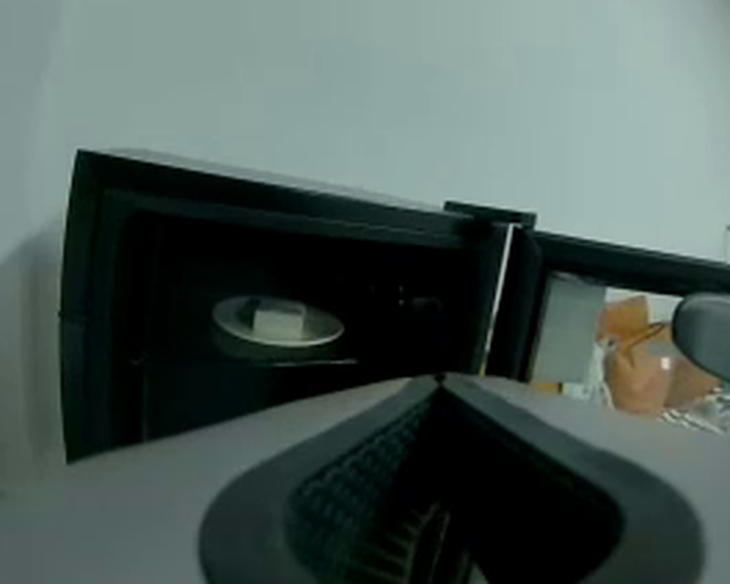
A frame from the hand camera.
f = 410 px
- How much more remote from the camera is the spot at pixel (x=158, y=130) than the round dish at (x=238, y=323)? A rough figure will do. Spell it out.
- Nineteen centimetres.
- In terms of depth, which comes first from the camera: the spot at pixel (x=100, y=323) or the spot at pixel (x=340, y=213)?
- The spot at pixel (x=100, y=323).
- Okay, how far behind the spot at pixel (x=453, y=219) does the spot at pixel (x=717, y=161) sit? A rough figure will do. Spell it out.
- One hundred nine centimetres.
